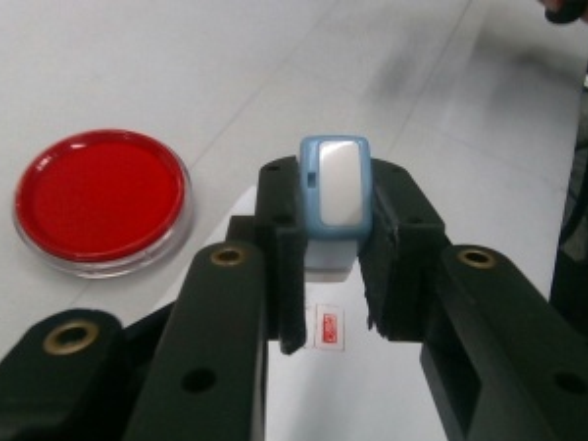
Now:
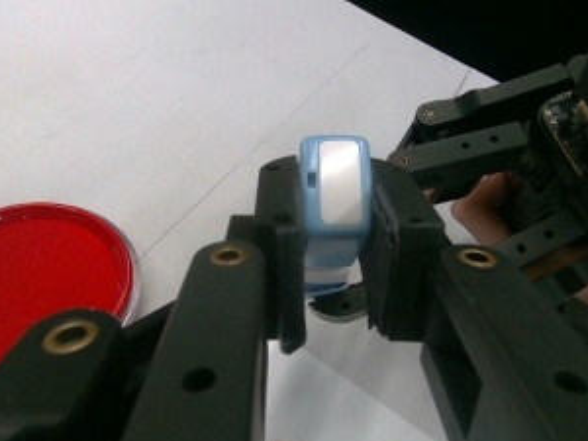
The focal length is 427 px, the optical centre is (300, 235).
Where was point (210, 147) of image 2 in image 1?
[237, 72]
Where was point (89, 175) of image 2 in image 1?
[135, 107]
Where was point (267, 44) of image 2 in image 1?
out of view
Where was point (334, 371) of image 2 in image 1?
hidden
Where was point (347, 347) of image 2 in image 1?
hidden
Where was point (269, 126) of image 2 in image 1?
[289, 47]
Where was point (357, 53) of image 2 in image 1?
out of view
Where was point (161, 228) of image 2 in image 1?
[203, 145]
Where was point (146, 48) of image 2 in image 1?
out of view
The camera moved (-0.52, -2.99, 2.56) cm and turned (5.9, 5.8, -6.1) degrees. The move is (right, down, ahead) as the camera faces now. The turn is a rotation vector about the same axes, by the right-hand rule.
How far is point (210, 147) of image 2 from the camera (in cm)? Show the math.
Match in image 1: (237, 72)
Lens distortion: small
With the camera's turn undone = (237, 72) rotated by (-5.9, -5.8, 6.1) degrees = (210, 110)
Disparity in y = 110 - 147 = -37 px
Pixels from centre = 110 - 235 = -125 px
Depth = (focal length × move down - pixels from centre × move ahead) / disparity = (427 × (-2.99) - (-125) × 2.56) / (-37) = (-1276.73 - (-320)) / (-37) = -956.73 / (-37) = 25.9 cm
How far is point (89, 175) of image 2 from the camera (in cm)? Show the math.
Match in image 1: (135, 107)
Lens distortion: small
With the camera's turn undone = (135, 107) rotated by (-5.9, -5.8, 6.1) degrees = (101, 130)
Disparity in y = 130 - 175 = -45 px
Pixels from centre = 130 - 235 = -105 px
Depth = (focal length × move down - pixels from centre × move ahead) / disparity = (427 × (-2.99) - (-105) × 2.56) / (-45) = (-1276.73 - (-268.8)) / (-45) = -1007.93 / (-45) = 22.4 cm
